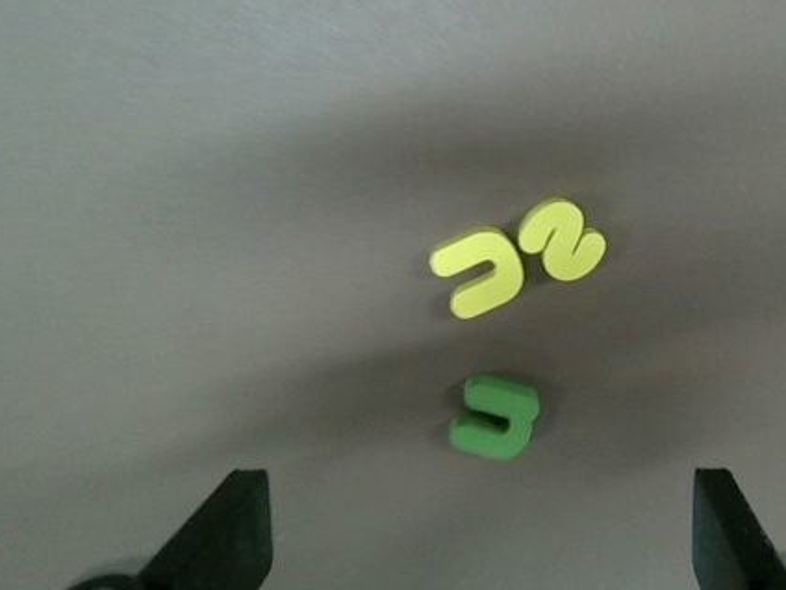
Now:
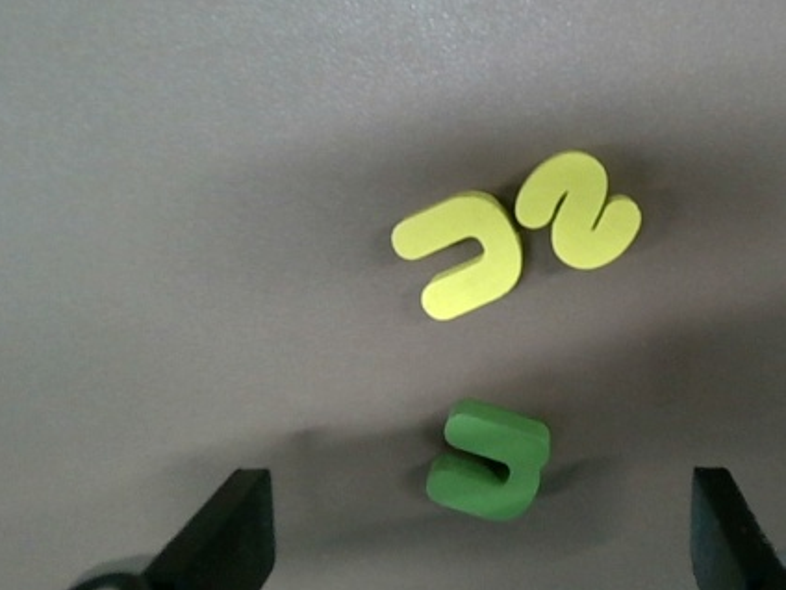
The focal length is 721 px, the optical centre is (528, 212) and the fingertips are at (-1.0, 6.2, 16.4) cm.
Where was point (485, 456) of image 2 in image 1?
[492, 413]
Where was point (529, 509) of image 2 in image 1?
[524, 448]
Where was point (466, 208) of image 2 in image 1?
[484, 241]
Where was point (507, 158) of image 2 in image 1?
[511, 199]
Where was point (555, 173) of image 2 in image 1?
[547, 216]
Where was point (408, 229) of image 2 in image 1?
[442, 256]
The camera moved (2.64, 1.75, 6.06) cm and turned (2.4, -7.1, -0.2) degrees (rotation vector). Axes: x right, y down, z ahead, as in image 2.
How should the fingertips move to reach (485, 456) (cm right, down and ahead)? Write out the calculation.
Match in image 1: (492, 413)
Lens distortion: small
Without the rotation = (492, 413) rotated by (-2.4, 7.1, 0.2) degrees = (581, 446)
Shift in x = 581 - 485 = 96 px
Pixels from centre = 581 - 528 = 53 px
Depth = (focal length × move right - pixels from centre × move ahead) / shift = (721 × 2.64 - 53 × 6.06) / 96 = (1903.44 - 321.18) / 96 = 1582.26 / 96 = 16.5 cm
Right of the camera = (x - centre x) × depth / focal length = (485 - 528) × 16.5 / 721 = -1.0 cm
Down from the camera = (y - centre y) × depth / focal length = (456 - 212) × 16.5 / 721 = 5.6 cm
Offset = (right, down, depth) - fingertips = (-1.0, 5.6, 16.5) - (-1.0, 6.2, 16.4) = (0.0, -0.6, 0.1) cm
Between the fingers? yes
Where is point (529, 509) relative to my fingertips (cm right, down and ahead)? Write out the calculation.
Match in image 1: (524, 448)
Lens distortion: small
Without the rotation = (524, 448) rotated by (-2.4, 7.1, 0.2) degrees = (613, 484)
Shift in x = 613 - 529 = 84 px
Pixels from centre = 613 - 528 = 85 px
Depth = (focal length × move right - pixels from centre × move ahead) / shift = (721 × 2.64 - 85 × 6.06) / 84 = (1903.44 - 515.1) / 84 = 1388.34 / 84 = 16.5 cm
Right of the camera = (x - centre x) × depth / focal length = (529 - 528) × 16.5 / 721 = 0.0 cm
Down from the camera = (y - centre y) × depth / focal length = (509 - 212) × 16.5 / 721 = 6.8 cm
Offset = (right, down, depth) - fingertips = (0.0, 6.8, 16.5) - (-1.0, 6.2, 16.4) = (1.0, 0.6, 0.1) cm
Between the fingers? yes
